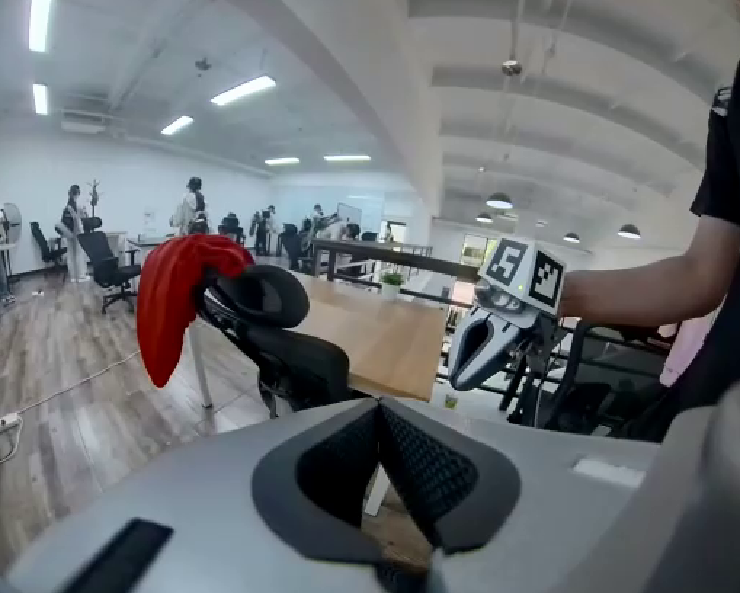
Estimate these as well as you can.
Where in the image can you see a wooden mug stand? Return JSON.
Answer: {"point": null}
Give a pixel on any clothing, and its distance along the optical axis in cm. Return JSON.
Answer: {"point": [176, 294], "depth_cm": 27.5}
Estimate the camera's range to the spot at (556, 131). [cm] Return JSON.
Answer: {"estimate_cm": 239.9}
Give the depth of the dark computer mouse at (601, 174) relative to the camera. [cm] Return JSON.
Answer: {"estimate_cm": null}
